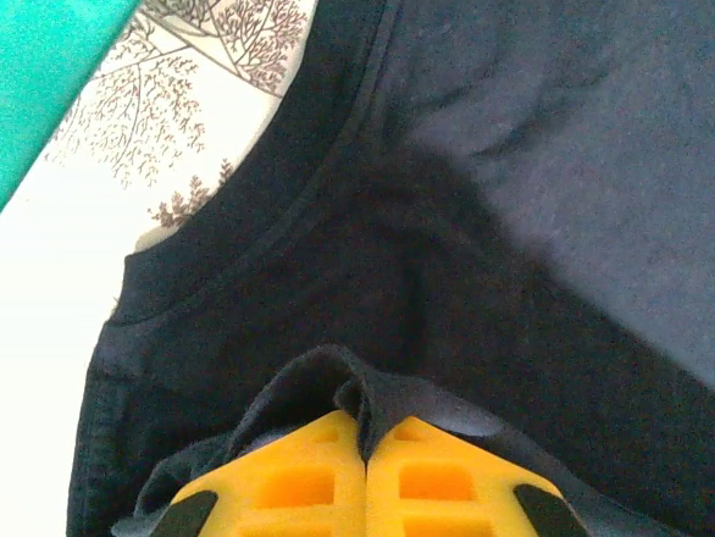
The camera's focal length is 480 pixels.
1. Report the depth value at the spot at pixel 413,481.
7.1 cm
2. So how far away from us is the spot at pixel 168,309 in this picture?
17.4 cm
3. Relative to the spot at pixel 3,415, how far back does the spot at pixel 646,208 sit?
7.3 cm
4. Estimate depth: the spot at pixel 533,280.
22.5 cm
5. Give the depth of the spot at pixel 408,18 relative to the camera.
17.5 cm
